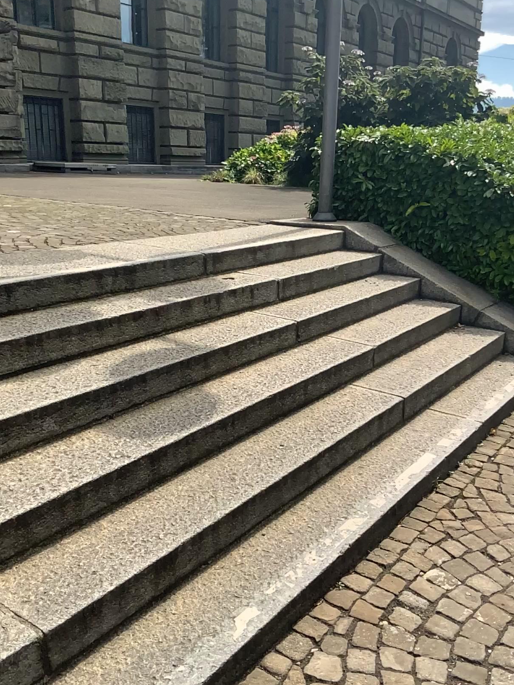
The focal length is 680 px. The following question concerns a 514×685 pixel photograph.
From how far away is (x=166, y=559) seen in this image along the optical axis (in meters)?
2.00

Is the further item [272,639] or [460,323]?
[460,323]

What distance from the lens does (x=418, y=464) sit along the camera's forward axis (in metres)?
2.99

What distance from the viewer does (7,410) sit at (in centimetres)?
232

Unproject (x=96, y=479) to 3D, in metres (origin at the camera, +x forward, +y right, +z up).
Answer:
(2.19, -0.52, -0.44)

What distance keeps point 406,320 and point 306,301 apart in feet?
2.11

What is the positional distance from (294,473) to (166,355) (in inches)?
31.3

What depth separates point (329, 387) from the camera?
3305mm

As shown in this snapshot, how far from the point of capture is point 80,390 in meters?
2.53

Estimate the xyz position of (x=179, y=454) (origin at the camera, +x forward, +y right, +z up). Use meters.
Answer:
(2.48, -0.28, -0.41)

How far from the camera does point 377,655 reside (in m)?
1.97

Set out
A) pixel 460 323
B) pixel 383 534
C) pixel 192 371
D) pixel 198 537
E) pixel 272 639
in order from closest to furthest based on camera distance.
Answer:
pixel 272 639 → pixel 198 537 → pixel 383 534 → pixel 192 371 → pixel 460 323

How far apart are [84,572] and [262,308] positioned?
2063 millimetres

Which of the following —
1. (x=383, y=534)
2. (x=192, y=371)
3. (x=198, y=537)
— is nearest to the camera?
(x=198, y=537)

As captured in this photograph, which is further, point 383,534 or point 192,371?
point 192,371

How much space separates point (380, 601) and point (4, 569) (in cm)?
118

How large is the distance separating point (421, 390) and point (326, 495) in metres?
1.04

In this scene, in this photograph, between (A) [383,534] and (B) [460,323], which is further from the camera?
(B) [460,323]

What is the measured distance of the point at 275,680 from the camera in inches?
73.0

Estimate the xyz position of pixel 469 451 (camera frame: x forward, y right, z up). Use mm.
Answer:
(3285, 1041, -533)

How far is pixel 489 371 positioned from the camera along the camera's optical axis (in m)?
4.06

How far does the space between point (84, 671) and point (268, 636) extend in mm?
517

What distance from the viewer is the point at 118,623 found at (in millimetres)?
1876
